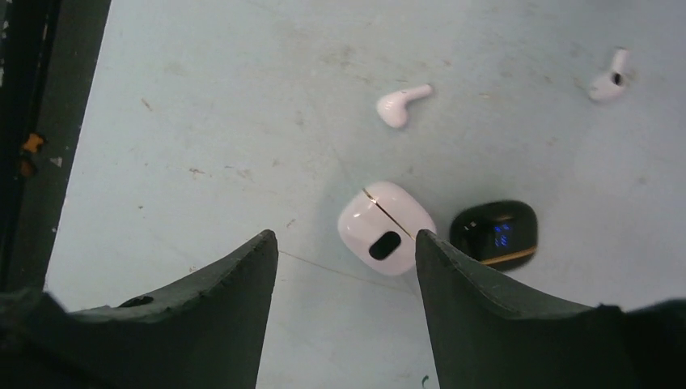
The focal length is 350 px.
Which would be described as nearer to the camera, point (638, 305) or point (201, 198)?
point (201, 198)

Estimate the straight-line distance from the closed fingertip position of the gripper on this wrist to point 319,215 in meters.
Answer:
0.056

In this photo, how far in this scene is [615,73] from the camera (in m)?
0.189

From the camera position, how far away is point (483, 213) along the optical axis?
0.661ft

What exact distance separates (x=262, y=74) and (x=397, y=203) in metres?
0.097

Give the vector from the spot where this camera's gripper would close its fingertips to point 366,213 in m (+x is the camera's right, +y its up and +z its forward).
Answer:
(0.012, 0.008, 0.039)

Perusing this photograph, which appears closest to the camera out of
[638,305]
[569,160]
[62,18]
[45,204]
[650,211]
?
[62,18]

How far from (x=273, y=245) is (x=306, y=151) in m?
0.064

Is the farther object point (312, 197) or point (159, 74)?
point (312, 197)

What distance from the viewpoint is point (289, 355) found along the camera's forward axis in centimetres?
23.1

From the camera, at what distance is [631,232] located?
0.242 m

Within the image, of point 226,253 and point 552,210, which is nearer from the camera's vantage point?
point 226,253

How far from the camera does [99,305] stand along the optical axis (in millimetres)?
200

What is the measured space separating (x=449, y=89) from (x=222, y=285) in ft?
0.518

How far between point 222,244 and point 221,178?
39mm

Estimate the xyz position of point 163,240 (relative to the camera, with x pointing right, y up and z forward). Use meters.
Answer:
(-0.102, -0.025, 0.194)

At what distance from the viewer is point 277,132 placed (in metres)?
0.185

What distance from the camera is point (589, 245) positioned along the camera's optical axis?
240mm

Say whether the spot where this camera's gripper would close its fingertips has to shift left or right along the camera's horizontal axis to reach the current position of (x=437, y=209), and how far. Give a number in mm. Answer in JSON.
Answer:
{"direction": "right", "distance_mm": 57}

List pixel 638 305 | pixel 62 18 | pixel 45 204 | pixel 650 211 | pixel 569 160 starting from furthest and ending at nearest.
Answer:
pixel 638 305 > pixel 650 211 > pixel 569 160 > pixel 45 204 > pixel 62 18

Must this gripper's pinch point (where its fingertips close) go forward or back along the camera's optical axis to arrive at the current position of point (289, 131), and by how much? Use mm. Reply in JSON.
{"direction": "forward", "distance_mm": 36}

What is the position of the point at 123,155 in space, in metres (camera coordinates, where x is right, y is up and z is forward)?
(-0.114, 0.020, 0.177)

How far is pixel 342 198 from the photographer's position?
0.202 metres

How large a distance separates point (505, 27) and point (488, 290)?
0.161 metres

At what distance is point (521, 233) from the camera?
20.2 centimetres

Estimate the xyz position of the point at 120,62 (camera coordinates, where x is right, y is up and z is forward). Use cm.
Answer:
(-10.7, 6.3, 16.4)

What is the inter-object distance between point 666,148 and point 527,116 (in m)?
0.107
